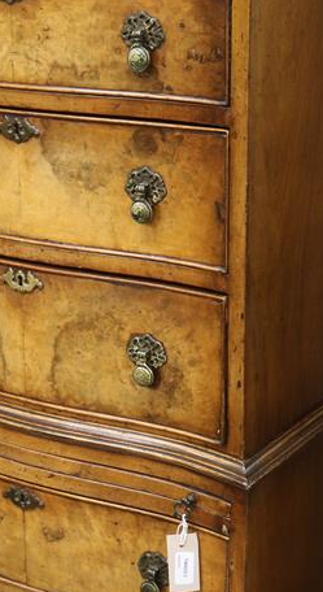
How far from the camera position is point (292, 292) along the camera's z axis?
199 centimetres

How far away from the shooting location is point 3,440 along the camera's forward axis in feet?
6.97

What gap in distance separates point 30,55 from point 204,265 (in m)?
0.37

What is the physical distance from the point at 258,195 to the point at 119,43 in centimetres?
26

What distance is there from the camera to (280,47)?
184 cm

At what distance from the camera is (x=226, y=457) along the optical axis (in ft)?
6.34

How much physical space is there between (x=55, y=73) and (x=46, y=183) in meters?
0.15

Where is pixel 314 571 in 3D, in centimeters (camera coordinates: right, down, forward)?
(23, 41, 216)

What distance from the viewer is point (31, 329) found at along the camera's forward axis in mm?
2070

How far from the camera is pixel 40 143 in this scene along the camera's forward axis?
1991 mm

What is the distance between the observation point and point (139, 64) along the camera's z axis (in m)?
1.84

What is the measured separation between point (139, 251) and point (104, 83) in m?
0.22

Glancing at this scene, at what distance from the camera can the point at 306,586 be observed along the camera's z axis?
7.02ft

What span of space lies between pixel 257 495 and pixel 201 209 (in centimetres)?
39

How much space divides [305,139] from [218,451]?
429mm

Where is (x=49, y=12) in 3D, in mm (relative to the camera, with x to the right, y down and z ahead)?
(-146, -369, 1929)

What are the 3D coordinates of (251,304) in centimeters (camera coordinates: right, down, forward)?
(11, 1, 187)

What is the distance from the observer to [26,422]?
209cm
